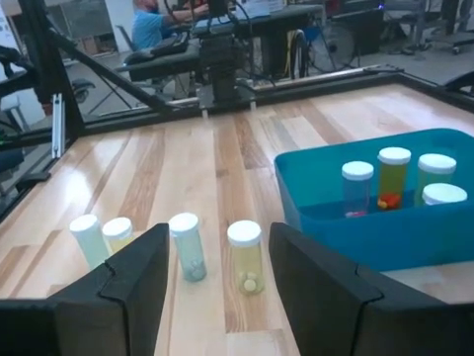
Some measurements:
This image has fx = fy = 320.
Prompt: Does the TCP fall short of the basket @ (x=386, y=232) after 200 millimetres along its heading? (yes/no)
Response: no

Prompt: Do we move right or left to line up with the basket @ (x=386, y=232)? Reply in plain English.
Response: It's right for the basket @ (x=386, y=232).

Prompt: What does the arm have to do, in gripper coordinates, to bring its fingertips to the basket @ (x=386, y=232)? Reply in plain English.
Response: You'd move 140 millimetres to the right, 67 millimetres down and 120 millimetres forward.

